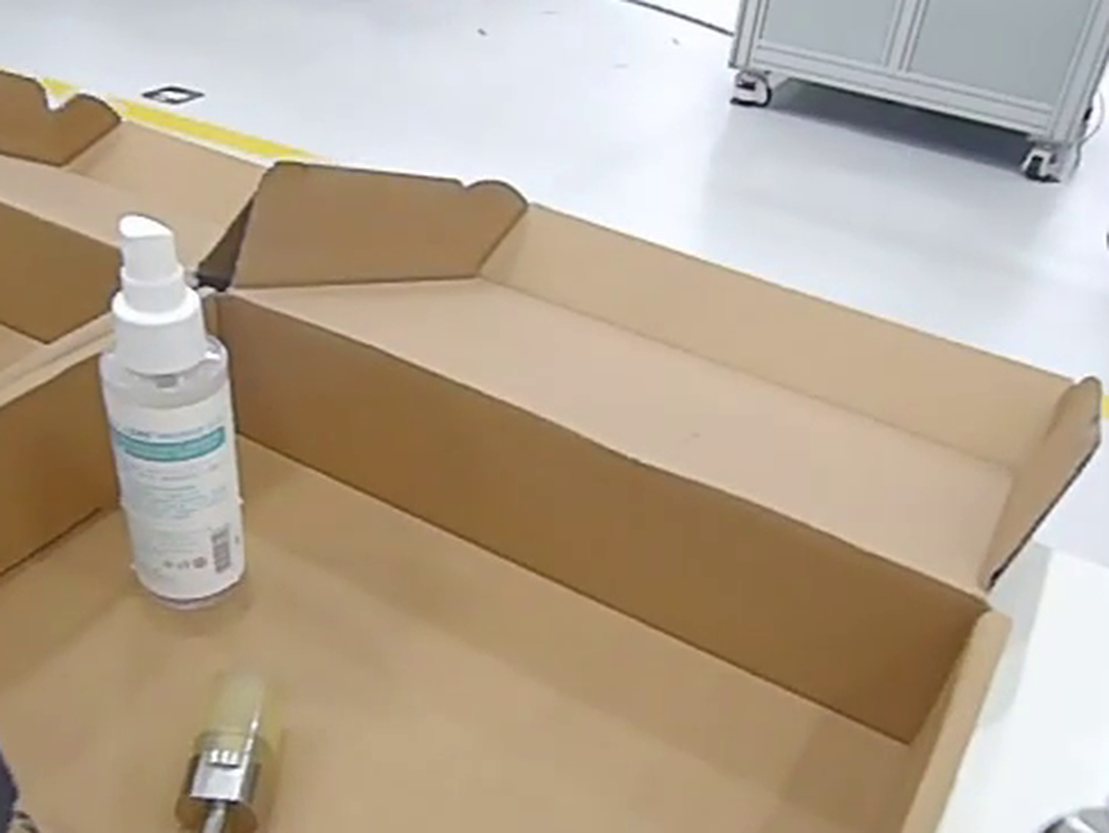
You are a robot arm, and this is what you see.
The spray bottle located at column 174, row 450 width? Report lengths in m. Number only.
0.041

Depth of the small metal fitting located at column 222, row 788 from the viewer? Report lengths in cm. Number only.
32.6

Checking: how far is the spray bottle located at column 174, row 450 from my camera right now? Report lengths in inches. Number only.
14.7

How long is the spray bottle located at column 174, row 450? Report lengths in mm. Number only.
139

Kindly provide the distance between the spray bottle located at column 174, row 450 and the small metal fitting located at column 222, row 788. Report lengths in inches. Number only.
4.7

